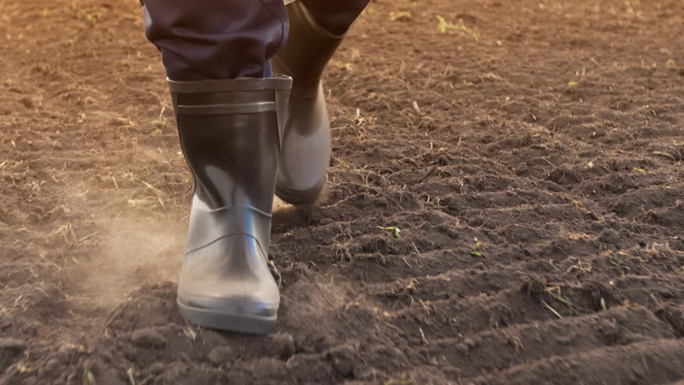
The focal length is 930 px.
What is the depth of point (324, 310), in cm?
110.8
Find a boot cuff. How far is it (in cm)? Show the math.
Location: (232, 85)
Edges: (169, 87), (290, 82)
Size in pixels = √((290 − 169)² + (87 − 82)²) = 121 px
Real size ≈ 14.1 cm
Depth = focal length × real size ÷ size in pixels = 930 × 14.1 ÷ 121 = 108.4 cm
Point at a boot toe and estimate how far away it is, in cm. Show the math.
Location: (228, 287)
Edges: (185, 261), (276, 316)
Size in pixels = √((276 − 185)² + (316 − 261)²) = 106 px
Real size ≈ 12.2 cm
Depth = focal length × real size ÷ size in pixels = 930 × 12.2 ÷ 106 = 107.0 cm
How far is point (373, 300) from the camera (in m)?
1.148
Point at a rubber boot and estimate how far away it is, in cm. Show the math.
Location: (231, 200)
Edges: (228, 329), (232, 81)
Size in pixels = √((232 − 228)² + (329 − 81)²) = 248 px
Real size ≈ 29.5 cm
Depth = focal length × real size ÷ size in pixels = 930 × 29.5 ÷ 248 = 110.6 cm
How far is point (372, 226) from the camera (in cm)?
133.4
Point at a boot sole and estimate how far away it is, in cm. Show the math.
Location: (227, 321)
Edges: (180, 313), (275, 328)
Size in pixels = √((275 − 180)² + (328 − 313)²) = 96 px
Real size ≈ 10.8 cm
Depth = focal length × real size ÷ size in pixels = 930 × 10.8 ÷ 96 = 104.6 cm
